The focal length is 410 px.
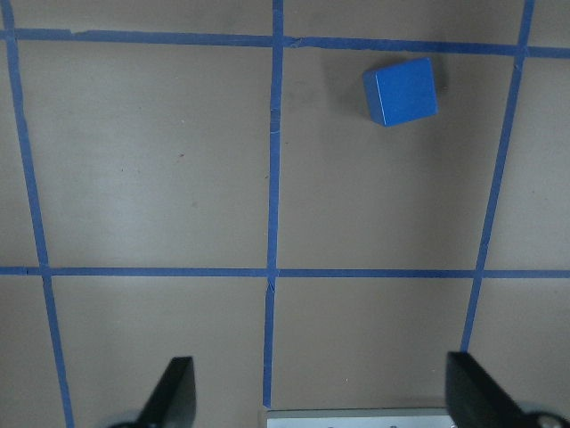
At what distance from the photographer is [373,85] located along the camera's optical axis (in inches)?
14.52

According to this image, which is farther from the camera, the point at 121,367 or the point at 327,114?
the point at 121,367

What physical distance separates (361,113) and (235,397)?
37.0cm

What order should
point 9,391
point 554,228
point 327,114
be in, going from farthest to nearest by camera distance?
point 9,391 > point 554,228 > point 327,114

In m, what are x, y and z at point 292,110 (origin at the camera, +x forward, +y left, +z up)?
(0.410, -0.006, 0.103)

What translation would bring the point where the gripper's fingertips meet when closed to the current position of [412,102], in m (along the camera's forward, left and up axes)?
(0.203, -0.099, 0.156)

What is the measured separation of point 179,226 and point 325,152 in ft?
0.568

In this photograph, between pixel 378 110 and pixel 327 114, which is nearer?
pixel 378 110

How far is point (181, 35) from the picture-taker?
15.11 inches

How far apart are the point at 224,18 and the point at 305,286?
0.947ft

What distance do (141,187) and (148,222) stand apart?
38mm

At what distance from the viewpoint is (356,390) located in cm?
52.2

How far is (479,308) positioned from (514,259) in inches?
2.81

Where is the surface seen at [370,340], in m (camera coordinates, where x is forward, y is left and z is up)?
(0.499, -0.101, -0.152)

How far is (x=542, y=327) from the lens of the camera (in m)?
0.505

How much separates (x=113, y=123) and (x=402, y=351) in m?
0.415

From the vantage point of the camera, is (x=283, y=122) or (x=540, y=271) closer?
(x=283, y=122)

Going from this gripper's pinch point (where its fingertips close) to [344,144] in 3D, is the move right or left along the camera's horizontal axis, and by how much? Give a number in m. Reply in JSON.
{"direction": "right", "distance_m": 0.047}

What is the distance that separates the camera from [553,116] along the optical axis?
42.4 cm

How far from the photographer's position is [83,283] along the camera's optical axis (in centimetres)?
45.6

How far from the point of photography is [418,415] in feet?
1.744

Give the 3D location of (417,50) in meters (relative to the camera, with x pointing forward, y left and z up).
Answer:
(0.397, -0.125, 0.157)

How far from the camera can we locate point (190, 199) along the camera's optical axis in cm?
43.3

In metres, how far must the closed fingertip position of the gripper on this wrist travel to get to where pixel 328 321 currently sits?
0.337

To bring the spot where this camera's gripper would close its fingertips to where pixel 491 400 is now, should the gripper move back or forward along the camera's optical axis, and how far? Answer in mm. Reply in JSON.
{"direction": "back", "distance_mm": 47}

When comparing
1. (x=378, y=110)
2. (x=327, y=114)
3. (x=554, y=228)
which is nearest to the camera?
(x=378, y=110)

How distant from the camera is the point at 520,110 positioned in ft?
1.380
